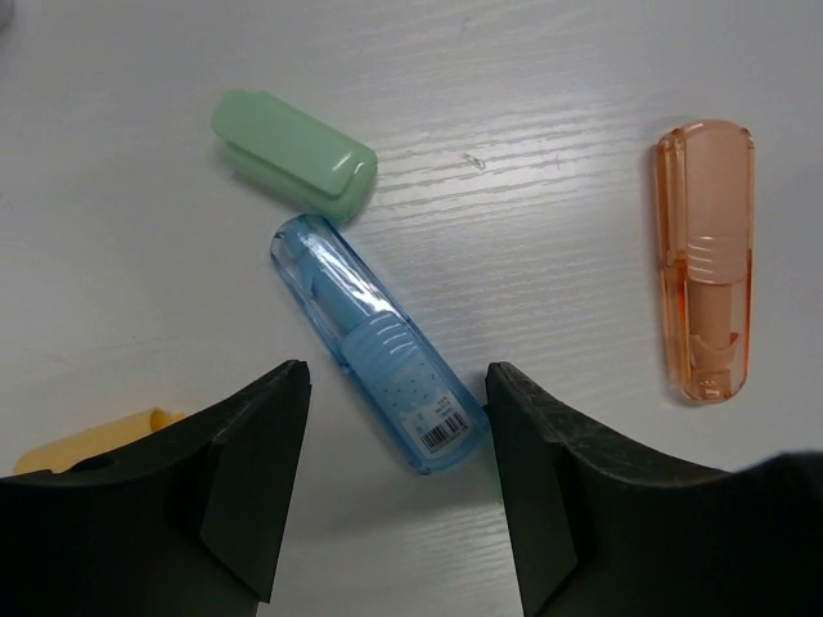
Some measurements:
[request] Point to the green cap.
[reply] [296, 151]
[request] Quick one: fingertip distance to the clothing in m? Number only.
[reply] Can't see any clothing
